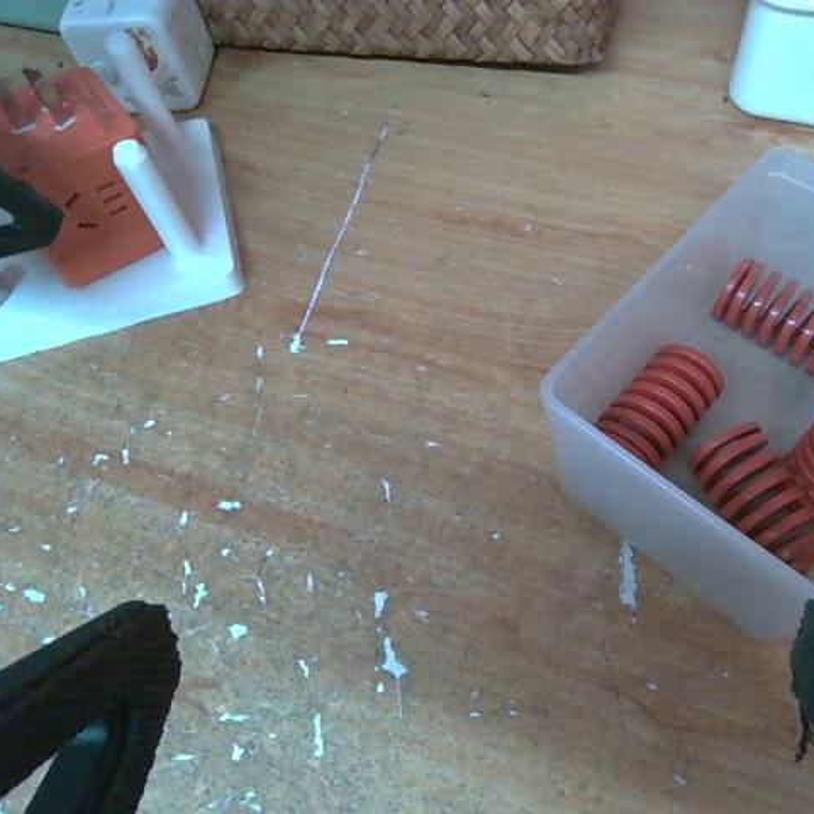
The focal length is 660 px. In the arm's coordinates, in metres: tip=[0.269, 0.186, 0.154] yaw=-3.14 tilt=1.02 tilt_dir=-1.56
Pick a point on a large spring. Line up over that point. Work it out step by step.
Large spring: at (801, 331)
Spot straight below the gripper: (497, 730)
Error right in the image ≈ 0.122 m
Error up in the image ≈ 0.140 m
Image right, in the arm's axes = (cos(yaw), sin(yaw)) = (cos(-3.14), sin(-3.14)) = (-1.000, -0.002)
Image up, in the arm's axes = (-sin(yaw), cos(yaw)) = (0.002, -1.000)
Move = error right * image right + error up * image up = 0.122 * (-1.000, -0.002) + 0.140 * (0.002, -1.000) = (-0.122, -0.140) m
Goal = tip + move = (0.269, 0.186) + (-0.122, -0.140) = (0.147, 0.046) m
Length of the move = sqrt((-0.122)^2 + (-0.140)^2) = 0.186 m
Lined up before moving (within 0.02 m)? 0.186 >= 0.02, so no
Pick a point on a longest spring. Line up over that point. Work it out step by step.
Longest spring: at (752, 490)
Spot straight below the gripper: (497, 730)
Error right in the image ≈ 0.087 m
Error up in the image ≈ 0.069 m
Image right, in the arm's axes = (cos(yaw), sin(yaw)) = (cos(-3.14), sin(-3.14)) = (-1.000, -0.002)
Image up, in the arm's axes = (-sin(yaw), cos(yaw)) = (0.002, -1.000)
Move = error right * image right + error up * image up = 0.087 * (-1.000, -0.002) + 0.069 * (0.002, -1.000) = (-0.087, -0.069) m
Goal = tip + move = (0.269, 0.186) + (-0.087, -0.069) = (0.182, 0.117) m
Length of the move = sqrt((-0.087)^2 + (-0.069)^2) = 0.111 m
Lined up before moving (within 0.02 m)? 0.111 >= 0.02, so no
